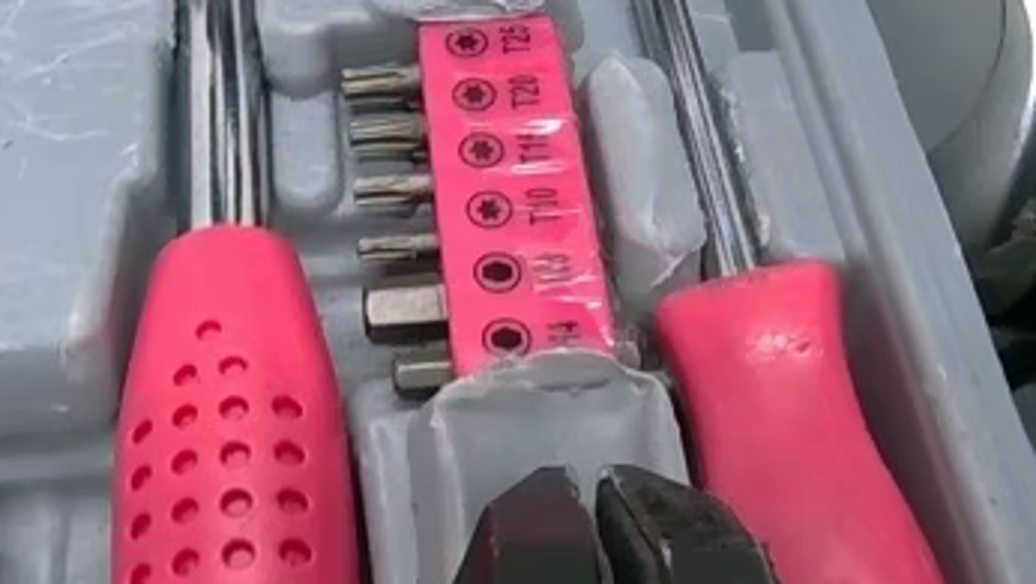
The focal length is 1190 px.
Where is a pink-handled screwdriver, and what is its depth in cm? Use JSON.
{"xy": [753, 339], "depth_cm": 10.9}
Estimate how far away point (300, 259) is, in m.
0.120
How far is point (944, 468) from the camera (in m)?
0.105
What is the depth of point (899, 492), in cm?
11.0
